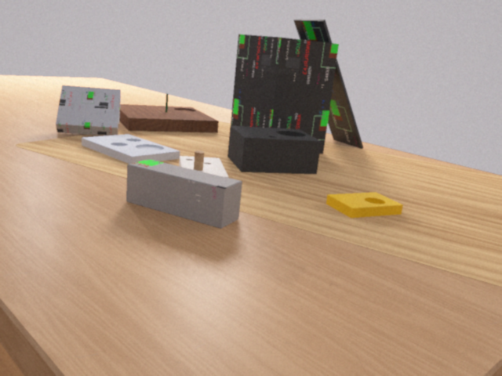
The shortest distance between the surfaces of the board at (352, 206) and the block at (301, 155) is 11cm.
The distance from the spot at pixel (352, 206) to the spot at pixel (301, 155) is 16cm.
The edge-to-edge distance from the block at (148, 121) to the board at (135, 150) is 8cm.
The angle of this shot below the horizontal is 16 deg.
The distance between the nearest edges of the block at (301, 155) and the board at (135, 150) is 7cm.
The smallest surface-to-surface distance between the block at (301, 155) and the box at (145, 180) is 15cm.
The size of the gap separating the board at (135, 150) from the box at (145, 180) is 12cm.
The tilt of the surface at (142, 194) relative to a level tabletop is 90 deg.
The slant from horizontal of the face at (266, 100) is 90 deg.
